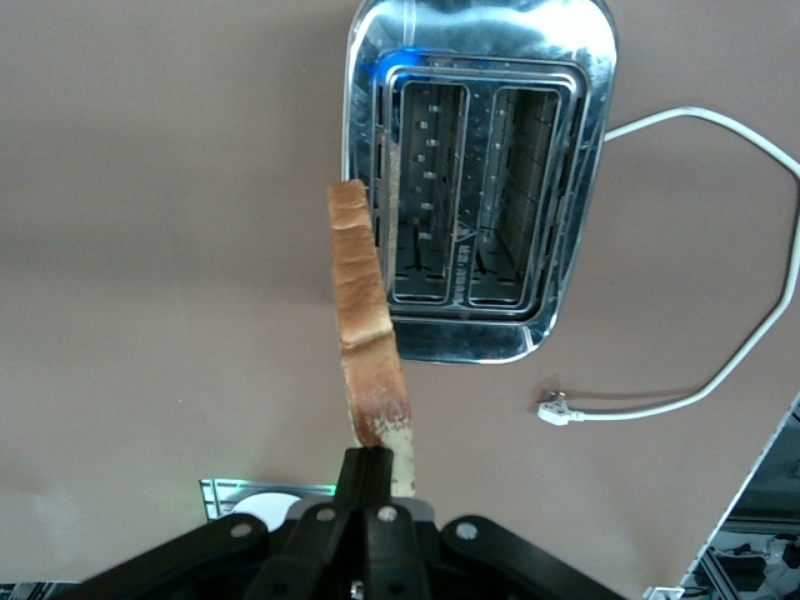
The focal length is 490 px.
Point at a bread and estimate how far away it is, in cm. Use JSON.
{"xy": [379, 405], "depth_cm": 15.1}
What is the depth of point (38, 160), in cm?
46.1
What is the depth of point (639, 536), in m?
0.740
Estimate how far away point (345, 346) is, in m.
0.162
